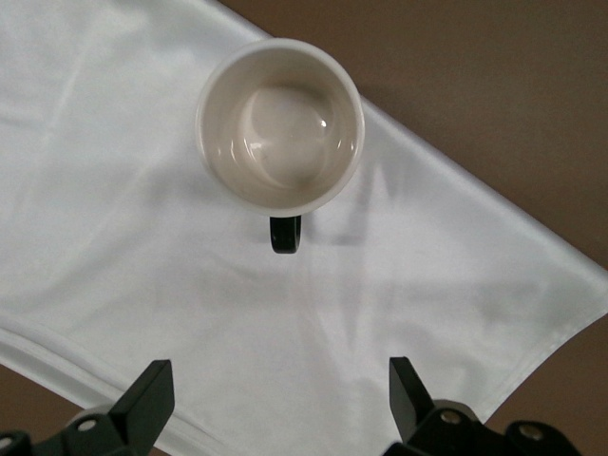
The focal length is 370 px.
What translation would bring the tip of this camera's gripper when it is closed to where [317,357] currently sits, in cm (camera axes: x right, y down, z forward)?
(2.1, 5.3, 15.9)

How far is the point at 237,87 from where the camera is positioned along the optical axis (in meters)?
0.247

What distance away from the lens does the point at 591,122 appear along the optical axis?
0.906ft

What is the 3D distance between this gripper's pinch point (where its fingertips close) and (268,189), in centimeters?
15.0

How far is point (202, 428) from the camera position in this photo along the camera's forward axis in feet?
1.127

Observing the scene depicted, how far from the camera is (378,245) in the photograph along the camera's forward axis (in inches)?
11.77

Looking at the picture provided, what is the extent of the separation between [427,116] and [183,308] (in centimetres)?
25.5

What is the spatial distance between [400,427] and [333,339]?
0.189 m

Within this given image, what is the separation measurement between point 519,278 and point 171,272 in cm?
29.0

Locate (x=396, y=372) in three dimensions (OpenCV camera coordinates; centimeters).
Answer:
(3.3, 5.3, 13.5)

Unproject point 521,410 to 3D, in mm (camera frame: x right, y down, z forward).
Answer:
(195, 165, 330)

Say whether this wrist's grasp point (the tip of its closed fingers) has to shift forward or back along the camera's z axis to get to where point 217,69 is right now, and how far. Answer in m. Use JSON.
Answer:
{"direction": "forward", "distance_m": 0.039}

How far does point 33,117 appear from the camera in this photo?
0.289 m

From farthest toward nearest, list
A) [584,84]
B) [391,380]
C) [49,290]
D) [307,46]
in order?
[49,290] → [584,84] → [307,46] → [391,380]

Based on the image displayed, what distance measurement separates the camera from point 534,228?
291 millimetres

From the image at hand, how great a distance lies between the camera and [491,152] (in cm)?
28.3

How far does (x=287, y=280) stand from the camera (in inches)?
12.18

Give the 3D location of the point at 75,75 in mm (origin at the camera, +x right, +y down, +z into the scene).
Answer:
(-178, -119, 280)

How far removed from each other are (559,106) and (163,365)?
315mm

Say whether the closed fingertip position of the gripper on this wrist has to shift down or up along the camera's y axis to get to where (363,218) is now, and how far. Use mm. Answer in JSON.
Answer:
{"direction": "up", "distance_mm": 68}

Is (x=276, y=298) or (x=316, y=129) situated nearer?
(x=316, y=129)

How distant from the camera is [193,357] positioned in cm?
32.8

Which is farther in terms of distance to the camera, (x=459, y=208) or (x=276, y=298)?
(x=276, y=298)

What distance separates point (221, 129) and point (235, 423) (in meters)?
0.264

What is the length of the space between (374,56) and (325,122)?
0.060m

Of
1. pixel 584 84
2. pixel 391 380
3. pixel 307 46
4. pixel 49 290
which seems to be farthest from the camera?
pixel 49 290

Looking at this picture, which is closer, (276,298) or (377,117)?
(377,117)
